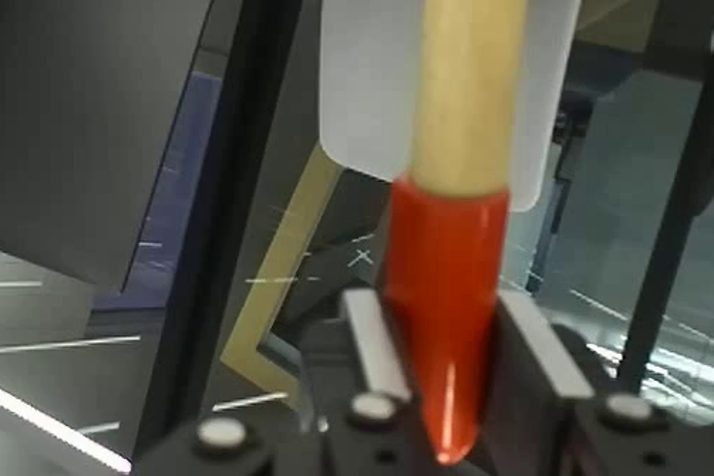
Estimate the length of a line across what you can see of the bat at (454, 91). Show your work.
Real size ≈ 1.4 cm
Endpoints: (420, 88), (515, 97)
Apparent size = √((515 - 420)² + (97 - 88)²) = 95 px
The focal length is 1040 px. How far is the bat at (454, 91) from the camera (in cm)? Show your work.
Depth = focal length × real size / apparent size = 1040 × 1.4 / 95 = 15.3 cm
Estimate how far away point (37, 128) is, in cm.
103.9
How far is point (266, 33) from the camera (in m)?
2.864
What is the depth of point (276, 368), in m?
5.716
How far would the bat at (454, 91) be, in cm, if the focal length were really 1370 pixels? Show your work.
Depth = focal length × real size / apparent size = 1370 × 1.4 / 95 = 20.2 cm
